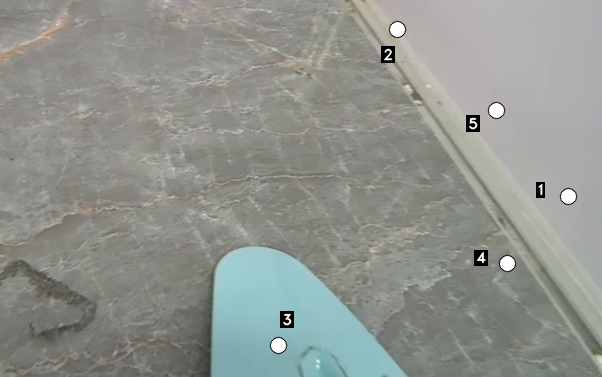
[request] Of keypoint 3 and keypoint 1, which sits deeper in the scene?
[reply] The farther one is keypoint 1.
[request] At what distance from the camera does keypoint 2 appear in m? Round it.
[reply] Depth: 0.46 m.
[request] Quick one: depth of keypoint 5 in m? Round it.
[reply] It's 0.39 m away.
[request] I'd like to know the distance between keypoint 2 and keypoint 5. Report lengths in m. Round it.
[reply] Around 0.12 m, point to point.
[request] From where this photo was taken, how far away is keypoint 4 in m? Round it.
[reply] 0.27 m.
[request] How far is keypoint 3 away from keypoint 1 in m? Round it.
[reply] About 0.25 m, straight-line.
